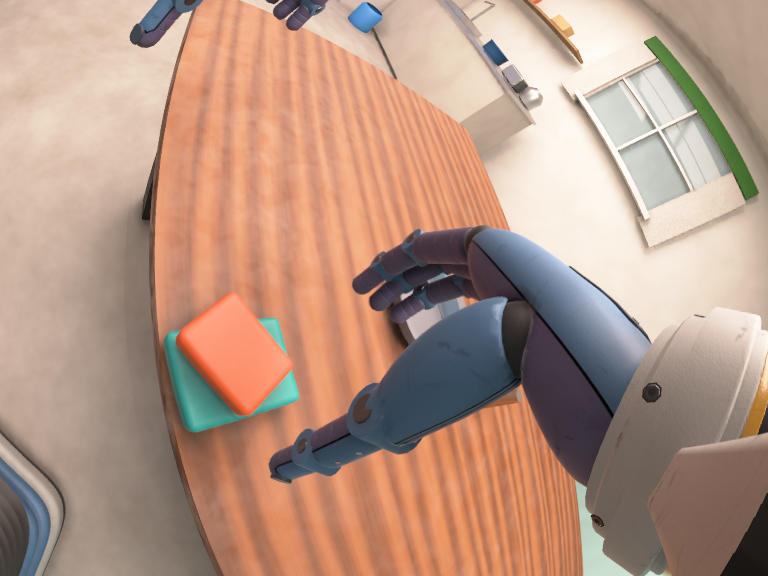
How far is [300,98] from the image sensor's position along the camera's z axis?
51.3cm

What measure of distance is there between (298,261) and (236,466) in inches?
9.81

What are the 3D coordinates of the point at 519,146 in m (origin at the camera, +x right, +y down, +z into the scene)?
(1.330, -1.388, 2.855)

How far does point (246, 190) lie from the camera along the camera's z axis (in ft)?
1.236

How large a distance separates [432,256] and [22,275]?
3.759 ft

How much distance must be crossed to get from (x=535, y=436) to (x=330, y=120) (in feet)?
2.828

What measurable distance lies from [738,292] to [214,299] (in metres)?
3.189

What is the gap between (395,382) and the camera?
0.097 meters

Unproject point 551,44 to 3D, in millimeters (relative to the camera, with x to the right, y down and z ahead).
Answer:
(1746, -2539, 2475)

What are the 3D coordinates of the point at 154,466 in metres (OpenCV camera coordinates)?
(-0.660, 0.513, 0.692)

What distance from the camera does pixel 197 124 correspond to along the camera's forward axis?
13.65 inches

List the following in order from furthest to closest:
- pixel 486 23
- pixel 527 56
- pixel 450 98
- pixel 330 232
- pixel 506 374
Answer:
pixel 486 23 > pixel 527 56 > pixel 450 98 > pixel 330 232 > pixel 506 374

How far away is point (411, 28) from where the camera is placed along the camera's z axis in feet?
8.753

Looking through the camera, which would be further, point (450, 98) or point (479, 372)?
point (450, 98)

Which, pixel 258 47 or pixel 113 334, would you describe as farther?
pixel 113 334

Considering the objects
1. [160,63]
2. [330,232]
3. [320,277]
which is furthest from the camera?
[160,63]

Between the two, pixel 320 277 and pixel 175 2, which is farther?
pixel 320 277

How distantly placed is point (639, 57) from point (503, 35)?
5.215 ft

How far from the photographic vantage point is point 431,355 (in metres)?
0.090

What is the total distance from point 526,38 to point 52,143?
13.250 feet

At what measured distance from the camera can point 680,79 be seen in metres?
1.618

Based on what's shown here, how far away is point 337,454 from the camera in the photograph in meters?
0.112

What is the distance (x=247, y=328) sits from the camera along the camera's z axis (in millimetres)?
264
